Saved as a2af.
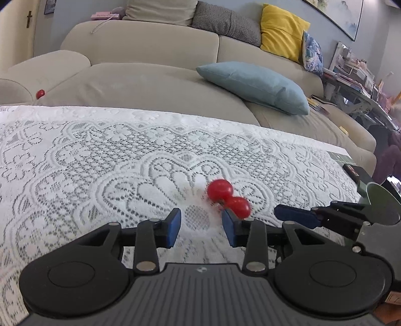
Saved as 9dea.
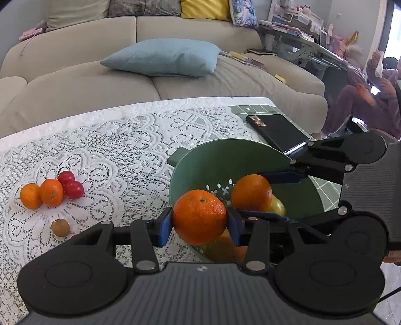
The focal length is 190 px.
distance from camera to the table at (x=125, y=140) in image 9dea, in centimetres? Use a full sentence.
From where the picture was taken, the table at (x=125, y=140) in image 9dea is about 36.3 cm away.
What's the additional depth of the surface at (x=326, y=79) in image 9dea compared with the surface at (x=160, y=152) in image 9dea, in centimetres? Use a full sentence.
The surface at (x=326, y=79) in image 9dea is more remote from the camera than the surface at (x=160, y=152) in image 9dea by 128.2 cm.
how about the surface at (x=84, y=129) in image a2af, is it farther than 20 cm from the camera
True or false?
true
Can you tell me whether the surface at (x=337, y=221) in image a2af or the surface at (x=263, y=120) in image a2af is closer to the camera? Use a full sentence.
Weighing the surface at (x=337, y=221) in image a2af against the surface at (x=263, y=120) in image a2af for camera distance, the nearer is the surface at (x=337, y=221) in image a2af.
